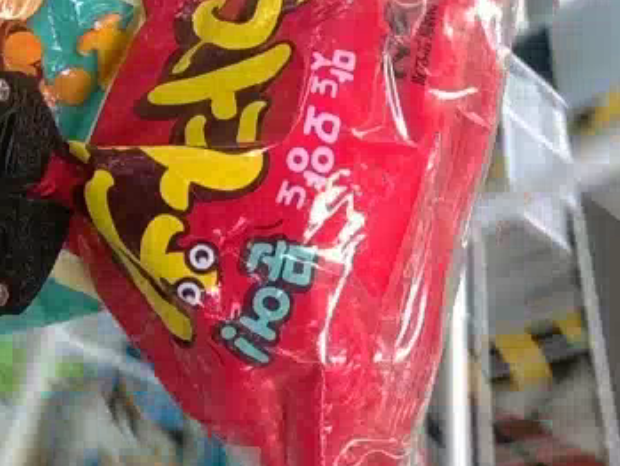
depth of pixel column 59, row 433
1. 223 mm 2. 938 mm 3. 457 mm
3

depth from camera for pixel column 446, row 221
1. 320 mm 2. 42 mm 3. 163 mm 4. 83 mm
3

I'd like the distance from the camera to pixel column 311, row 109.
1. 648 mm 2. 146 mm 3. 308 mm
2

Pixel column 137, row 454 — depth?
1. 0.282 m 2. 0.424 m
2

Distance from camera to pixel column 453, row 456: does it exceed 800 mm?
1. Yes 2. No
2

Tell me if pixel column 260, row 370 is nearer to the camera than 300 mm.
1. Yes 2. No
1

